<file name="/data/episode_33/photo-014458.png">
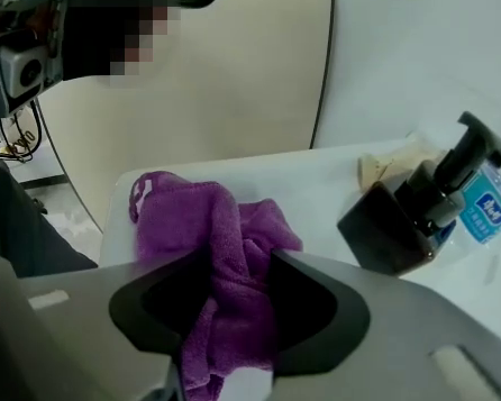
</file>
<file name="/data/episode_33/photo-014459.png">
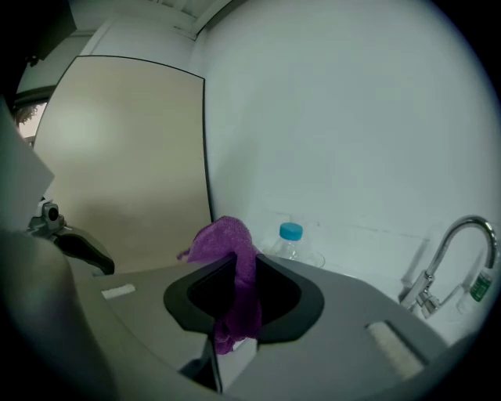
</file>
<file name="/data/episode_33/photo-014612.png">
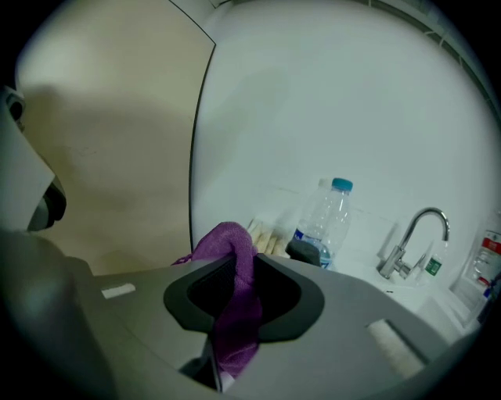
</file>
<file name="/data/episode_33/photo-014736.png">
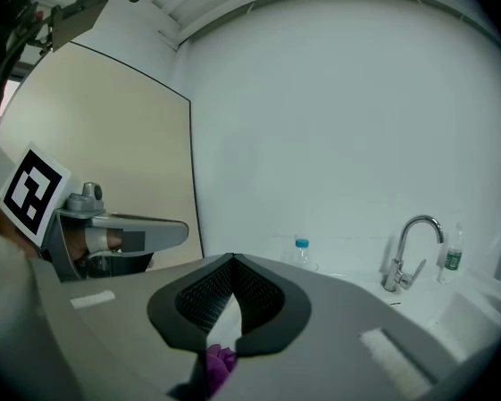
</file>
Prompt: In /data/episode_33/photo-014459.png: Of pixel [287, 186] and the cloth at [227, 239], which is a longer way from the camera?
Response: pixel [287, 186]

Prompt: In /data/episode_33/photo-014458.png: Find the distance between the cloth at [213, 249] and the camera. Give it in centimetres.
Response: 10.3

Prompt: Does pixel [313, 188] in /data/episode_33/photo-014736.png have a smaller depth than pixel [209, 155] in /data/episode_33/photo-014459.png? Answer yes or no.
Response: yes

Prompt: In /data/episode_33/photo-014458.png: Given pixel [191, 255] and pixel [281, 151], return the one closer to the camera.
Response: pixel [191, 255]

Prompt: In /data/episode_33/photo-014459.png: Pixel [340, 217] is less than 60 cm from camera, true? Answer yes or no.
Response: yes

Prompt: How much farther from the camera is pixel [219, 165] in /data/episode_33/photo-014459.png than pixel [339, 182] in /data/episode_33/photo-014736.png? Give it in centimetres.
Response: 11.5

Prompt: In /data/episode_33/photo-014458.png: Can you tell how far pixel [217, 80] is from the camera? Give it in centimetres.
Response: 37.5

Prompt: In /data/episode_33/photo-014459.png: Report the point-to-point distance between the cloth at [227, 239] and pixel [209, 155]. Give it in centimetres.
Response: 60.6

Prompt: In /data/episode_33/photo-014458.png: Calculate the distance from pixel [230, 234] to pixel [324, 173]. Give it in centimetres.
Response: 13.0

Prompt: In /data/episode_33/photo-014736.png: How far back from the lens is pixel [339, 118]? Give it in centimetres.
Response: 42.8

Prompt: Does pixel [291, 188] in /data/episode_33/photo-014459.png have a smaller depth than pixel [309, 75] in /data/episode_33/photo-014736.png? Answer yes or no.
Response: yes

